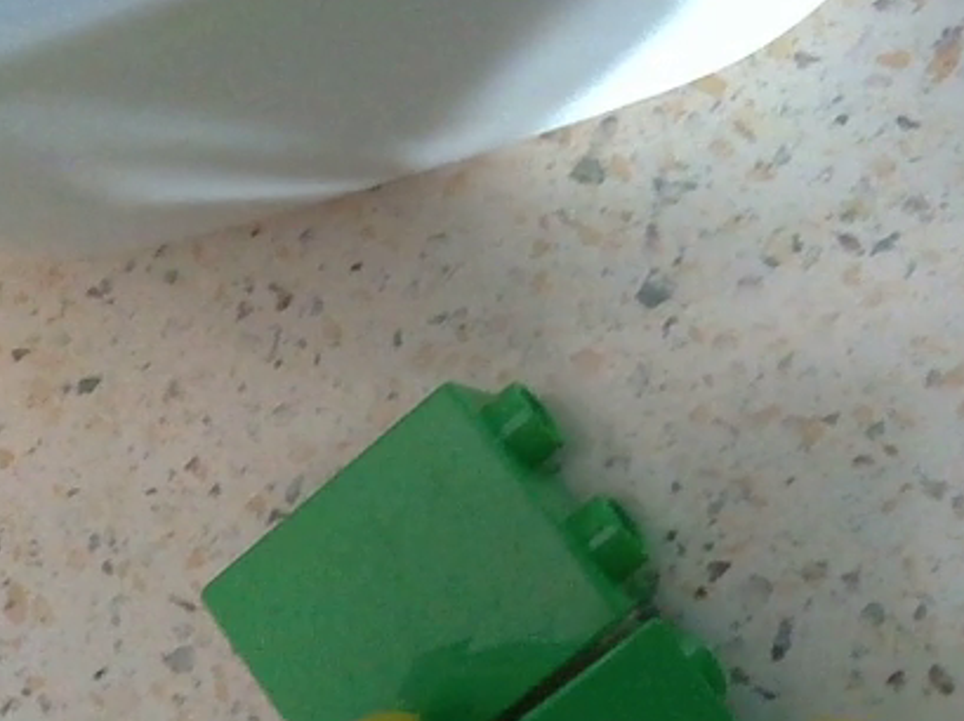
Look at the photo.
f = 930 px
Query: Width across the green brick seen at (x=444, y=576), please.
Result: Around 40 millimeters.
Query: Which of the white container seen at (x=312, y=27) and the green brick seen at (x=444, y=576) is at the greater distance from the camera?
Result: The green brick.
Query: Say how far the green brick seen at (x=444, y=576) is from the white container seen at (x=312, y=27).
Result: Around 57 millimeters.
